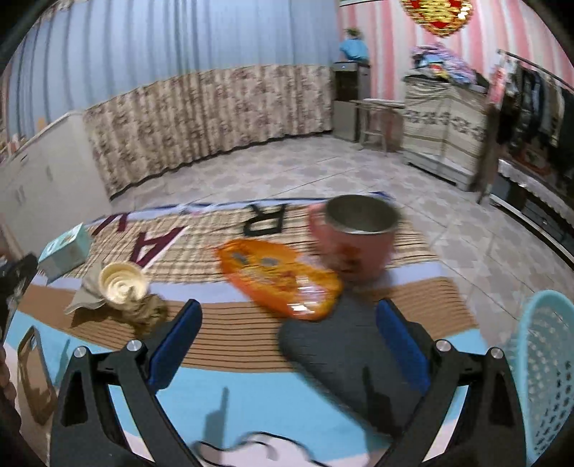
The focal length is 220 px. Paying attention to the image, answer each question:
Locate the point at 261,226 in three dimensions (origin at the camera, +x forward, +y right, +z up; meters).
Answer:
(0.300, -0.036, 0.013)

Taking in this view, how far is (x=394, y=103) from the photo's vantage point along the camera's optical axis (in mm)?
1800

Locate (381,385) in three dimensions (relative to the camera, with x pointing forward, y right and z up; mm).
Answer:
(118, 65, -104)

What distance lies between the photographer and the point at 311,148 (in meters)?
2.224

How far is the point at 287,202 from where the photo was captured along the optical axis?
34.2 centimetres

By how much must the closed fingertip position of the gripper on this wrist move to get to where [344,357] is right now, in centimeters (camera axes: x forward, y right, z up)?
(1.0, 4.0, -5.2)

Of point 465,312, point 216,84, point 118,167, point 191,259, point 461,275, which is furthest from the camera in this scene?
point 216,84

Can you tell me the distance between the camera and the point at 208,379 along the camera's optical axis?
0.142m

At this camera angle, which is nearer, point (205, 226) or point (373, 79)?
point (205, 226)

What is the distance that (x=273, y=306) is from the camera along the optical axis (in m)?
0.191

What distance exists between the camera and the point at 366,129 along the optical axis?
2.225 meters

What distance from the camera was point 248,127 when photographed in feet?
7.331

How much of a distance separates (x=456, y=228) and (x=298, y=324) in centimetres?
132.2

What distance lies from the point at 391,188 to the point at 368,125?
1.262 meters

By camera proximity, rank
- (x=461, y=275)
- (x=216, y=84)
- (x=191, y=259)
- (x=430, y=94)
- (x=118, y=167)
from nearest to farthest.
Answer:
(x=191, y=259), (x=461, y=275), (x=430, y=94), (x=118, y=167), (x=216, y=84)

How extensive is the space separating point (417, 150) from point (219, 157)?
197.0 cm

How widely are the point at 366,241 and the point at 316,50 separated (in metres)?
2.927

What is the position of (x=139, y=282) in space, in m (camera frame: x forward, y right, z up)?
(0.205, -0.167, -0.053)

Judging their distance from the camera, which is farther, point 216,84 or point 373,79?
point 373,79

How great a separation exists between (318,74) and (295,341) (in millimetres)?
2931

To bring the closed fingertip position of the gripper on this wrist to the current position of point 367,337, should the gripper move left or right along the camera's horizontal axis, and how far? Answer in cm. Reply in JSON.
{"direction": "right", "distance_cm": 6.0}

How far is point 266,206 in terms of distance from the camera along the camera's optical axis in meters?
0.334

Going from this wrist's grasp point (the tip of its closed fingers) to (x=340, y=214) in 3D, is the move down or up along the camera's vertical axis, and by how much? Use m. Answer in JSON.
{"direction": "up", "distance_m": 0.058}

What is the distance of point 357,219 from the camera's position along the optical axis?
0.225m

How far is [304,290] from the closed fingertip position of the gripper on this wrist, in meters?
0.056

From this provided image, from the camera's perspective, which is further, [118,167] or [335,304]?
[118,167]

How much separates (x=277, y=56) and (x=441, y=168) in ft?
6.735
